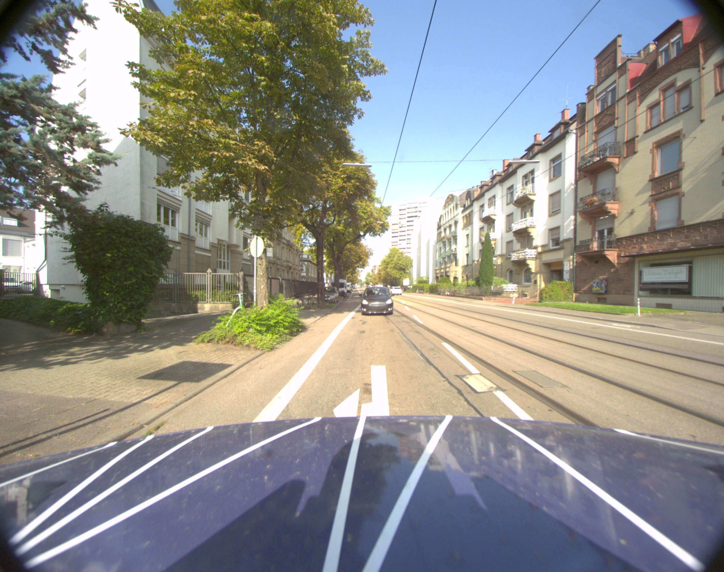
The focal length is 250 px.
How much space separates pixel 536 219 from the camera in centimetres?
2709

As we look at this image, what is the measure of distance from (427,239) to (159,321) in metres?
72.4

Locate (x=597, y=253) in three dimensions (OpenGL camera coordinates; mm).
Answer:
(18115, 2720, -19717)

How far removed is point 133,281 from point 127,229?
4.40 ft

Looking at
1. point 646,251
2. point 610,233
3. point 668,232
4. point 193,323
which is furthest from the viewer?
point 610,233

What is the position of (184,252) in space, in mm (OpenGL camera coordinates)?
(-12850, 2652, -18300)

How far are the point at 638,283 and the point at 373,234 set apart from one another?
2152cm

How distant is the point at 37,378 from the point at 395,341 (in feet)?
23.7

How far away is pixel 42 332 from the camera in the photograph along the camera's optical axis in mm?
7886

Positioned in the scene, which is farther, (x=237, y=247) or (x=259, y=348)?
(x=237, y=247)

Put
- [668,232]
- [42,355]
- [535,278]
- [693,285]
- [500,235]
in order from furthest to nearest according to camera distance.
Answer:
[500,235] → [535,278] → [668,232] → [693,285] → [42,355]

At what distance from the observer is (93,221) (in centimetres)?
482

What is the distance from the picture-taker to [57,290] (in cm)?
2046

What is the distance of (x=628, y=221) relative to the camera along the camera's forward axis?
59.8 ft

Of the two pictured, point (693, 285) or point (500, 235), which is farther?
point (500, 235)

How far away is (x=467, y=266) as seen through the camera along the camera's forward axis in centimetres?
4500

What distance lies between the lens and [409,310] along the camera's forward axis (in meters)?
16.7

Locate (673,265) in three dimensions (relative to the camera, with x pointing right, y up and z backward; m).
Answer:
(22.67, 1.70, -18.57)

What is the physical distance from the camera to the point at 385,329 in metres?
9.55

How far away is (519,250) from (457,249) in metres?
20.2

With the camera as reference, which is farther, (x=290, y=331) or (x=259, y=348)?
(x=290, y=331)

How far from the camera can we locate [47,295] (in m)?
21.3

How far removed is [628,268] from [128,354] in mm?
27571
